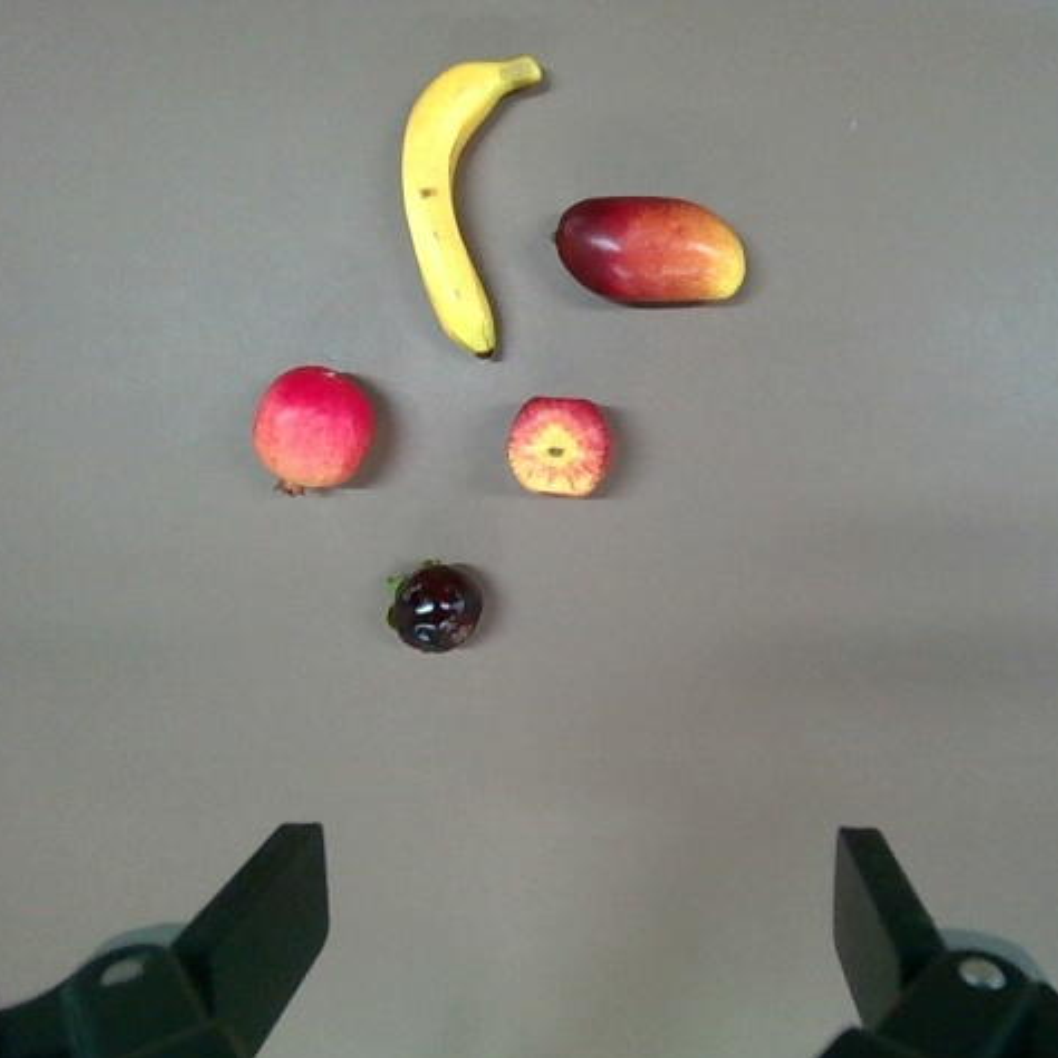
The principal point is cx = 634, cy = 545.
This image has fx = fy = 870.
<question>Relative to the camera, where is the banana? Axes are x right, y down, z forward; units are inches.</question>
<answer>-4.4, -11.0, 21.4</answer>
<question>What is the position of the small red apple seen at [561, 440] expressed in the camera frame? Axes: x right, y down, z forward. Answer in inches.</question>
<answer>-1.8, -2.6, 21.4</answer>
